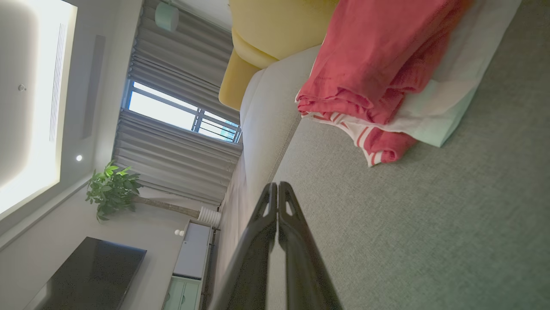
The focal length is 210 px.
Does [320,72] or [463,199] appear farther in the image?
[320,72]

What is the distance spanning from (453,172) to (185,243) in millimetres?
2987

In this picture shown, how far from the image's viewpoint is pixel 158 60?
123.19 inches

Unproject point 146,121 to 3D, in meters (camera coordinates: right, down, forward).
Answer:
(-2.126, -0.824, 3.442)

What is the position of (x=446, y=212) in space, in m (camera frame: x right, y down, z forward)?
(0.101, 0.024, 0.122)

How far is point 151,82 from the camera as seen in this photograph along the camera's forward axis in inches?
127.71

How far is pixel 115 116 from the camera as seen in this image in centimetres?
325.5

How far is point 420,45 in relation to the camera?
121mm

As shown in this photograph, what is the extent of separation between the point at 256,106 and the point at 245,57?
4.072 feet

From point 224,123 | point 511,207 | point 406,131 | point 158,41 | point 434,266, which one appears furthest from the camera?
point 224,123

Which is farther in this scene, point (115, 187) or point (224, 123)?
point (224, 123)

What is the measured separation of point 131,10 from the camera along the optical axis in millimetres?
2759

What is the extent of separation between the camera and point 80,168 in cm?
321.4

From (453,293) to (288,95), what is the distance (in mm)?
590

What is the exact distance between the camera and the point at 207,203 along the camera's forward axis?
4.13 metres

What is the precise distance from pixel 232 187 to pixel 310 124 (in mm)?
3197

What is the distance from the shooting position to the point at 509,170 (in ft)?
0.33
